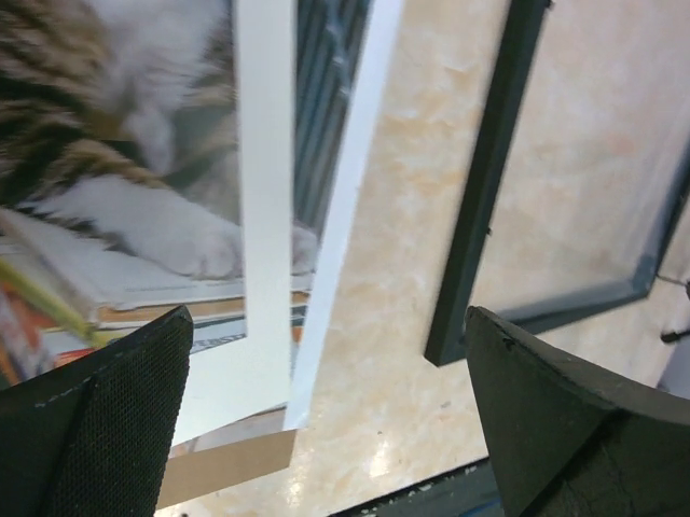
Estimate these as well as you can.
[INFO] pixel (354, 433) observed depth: 31.5 cm.
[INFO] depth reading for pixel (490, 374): 12.7 cm.
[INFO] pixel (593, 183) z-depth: 38.1 cm.
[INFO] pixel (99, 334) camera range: 18.4 cm.
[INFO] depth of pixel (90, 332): 18.1 cm.
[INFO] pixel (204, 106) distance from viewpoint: 17.6 cm.
